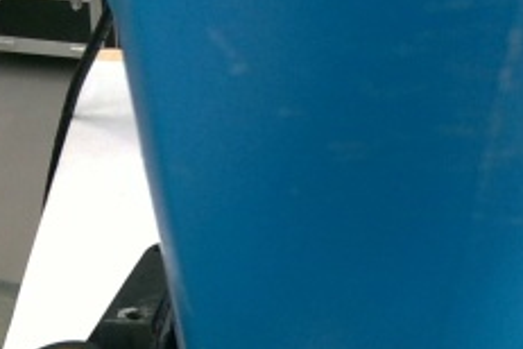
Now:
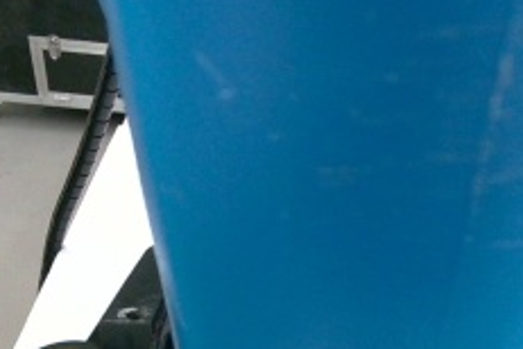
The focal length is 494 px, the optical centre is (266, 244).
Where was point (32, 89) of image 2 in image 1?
out of view
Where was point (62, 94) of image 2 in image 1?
[6, 37]
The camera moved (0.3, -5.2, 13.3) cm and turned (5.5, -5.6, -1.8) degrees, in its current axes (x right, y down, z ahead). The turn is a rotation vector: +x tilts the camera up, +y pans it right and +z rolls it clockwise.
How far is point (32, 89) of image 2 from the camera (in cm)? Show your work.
Same point in image 1: out of view, so can't triangulate
Depth by eye ~ 178.1 cm
